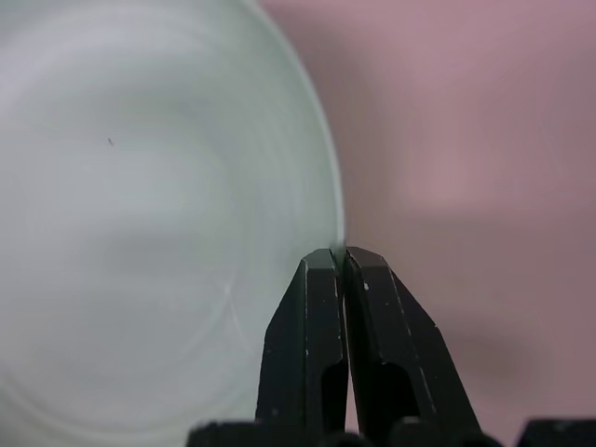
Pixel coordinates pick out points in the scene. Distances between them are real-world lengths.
Can you measure point 190,266 to point 429,188? Reply in plain English. 8.5 centimetres or so.
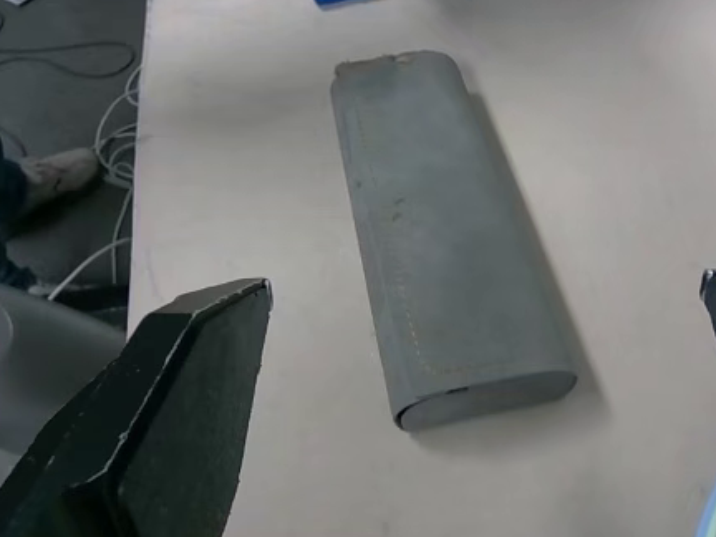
Can you measure point 87,169 to point 83,353? Reply in plain English. 92.6 centimetres or so.
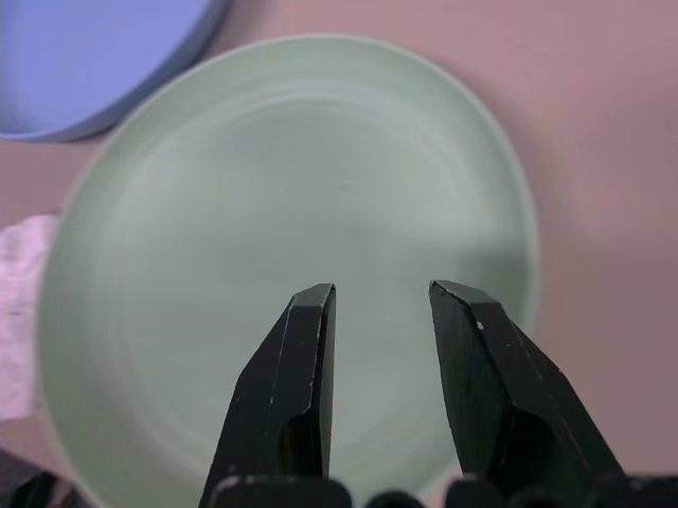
Can you measure point 94,239 to point 422,139? Reply in plain English. 15.3 centimetres or so.
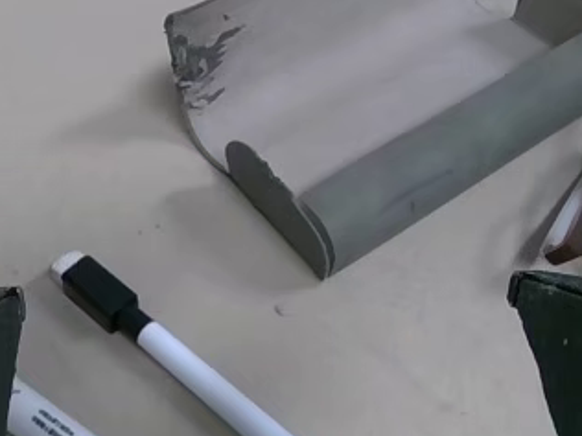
Can you measure point 218,227 to point 518,35? Reply in plain English. 15.6 centimetres or so.
